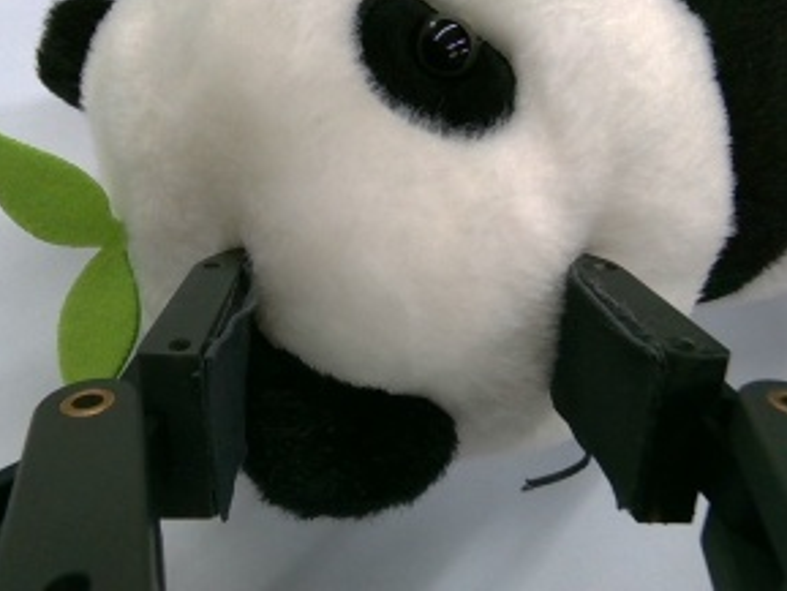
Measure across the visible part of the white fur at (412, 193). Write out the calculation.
Actual span ≈ 10.9 cm
Edge pixels: (113, 193), (728, 193)
Apparent span = 728 - 113 = 615 px
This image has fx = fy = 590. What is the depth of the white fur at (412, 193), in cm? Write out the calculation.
Distance from the camera = focal length · actual span / apparent span = 590 · 10.9 / 615 = 10.5 cm
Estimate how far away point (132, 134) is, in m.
0.100
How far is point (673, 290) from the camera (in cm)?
10.1
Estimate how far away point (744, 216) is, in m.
0.129
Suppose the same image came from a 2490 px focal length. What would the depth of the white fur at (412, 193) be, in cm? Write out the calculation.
Distance from the camera = focal length · actual span / apparent span = 2490 · 10.9 / 615 = 44.1 cm
